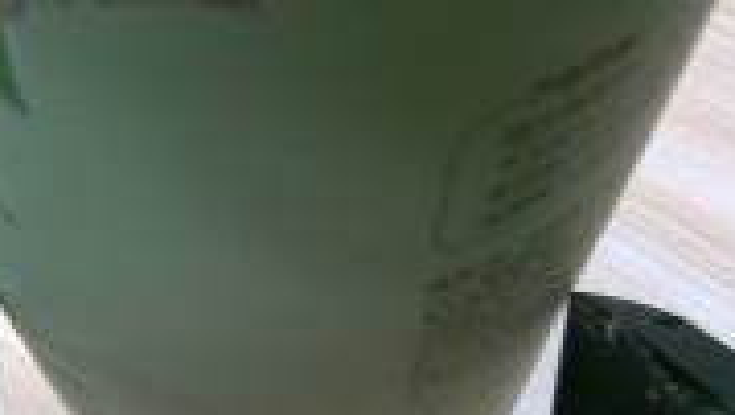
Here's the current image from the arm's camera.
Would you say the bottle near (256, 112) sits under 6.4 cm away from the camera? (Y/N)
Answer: Y.
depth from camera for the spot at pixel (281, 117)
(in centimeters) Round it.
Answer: 5
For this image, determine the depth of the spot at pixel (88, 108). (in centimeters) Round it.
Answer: 5
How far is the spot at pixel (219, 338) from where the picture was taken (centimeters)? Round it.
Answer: 7
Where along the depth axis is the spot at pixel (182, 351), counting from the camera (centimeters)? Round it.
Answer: 7
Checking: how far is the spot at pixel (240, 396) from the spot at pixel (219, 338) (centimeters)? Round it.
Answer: 1
